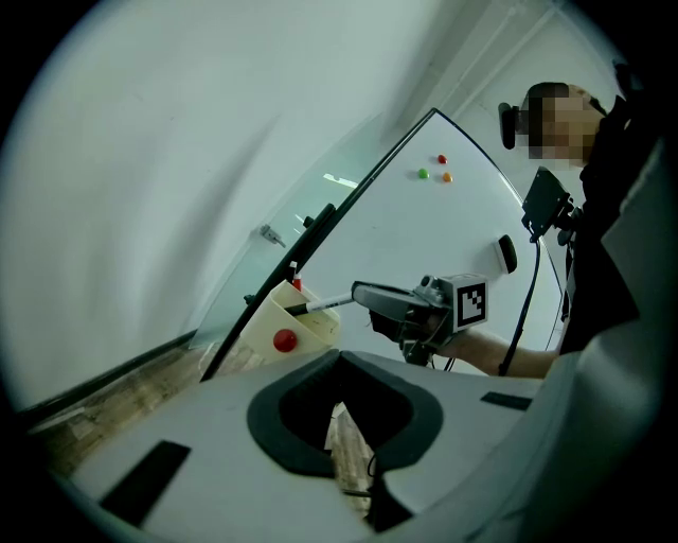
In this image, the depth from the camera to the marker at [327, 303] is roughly 221 mm.
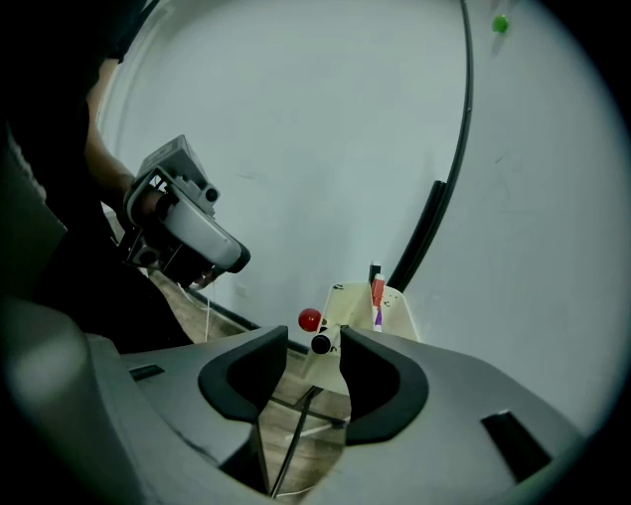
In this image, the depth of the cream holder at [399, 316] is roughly 172 mm.
